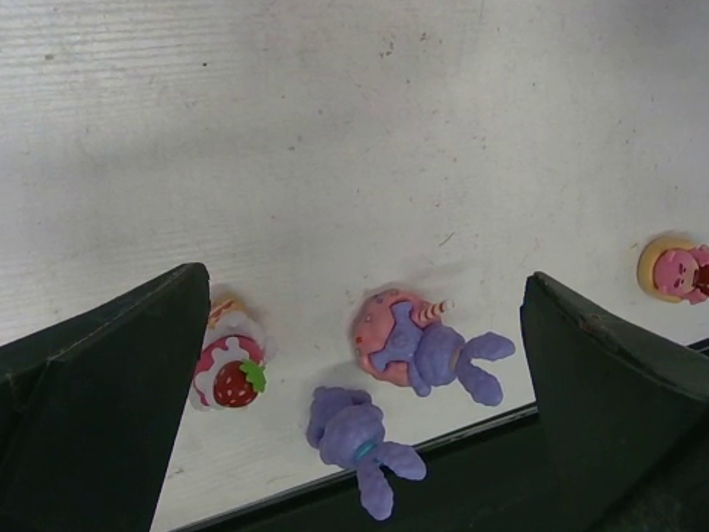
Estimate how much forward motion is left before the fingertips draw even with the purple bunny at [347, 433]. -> 1.0 inches
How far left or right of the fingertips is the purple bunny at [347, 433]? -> 0.6 inches to the left
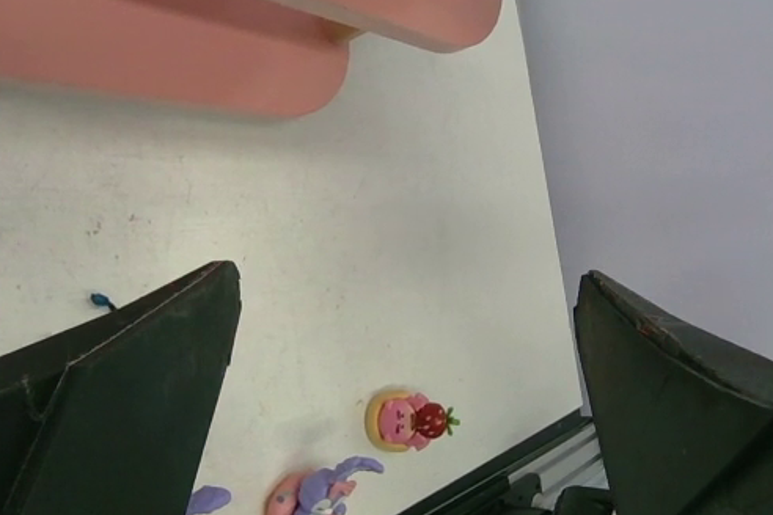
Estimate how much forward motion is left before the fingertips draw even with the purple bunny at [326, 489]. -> 1.6 inches
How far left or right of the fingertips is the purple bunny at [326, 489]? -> 2.6 inches to the left
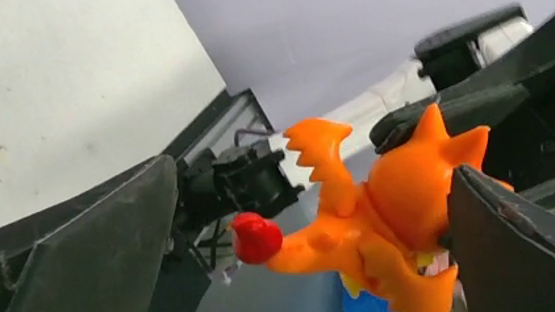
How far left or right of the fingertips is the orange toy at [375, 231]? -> 0.8 inches to the right
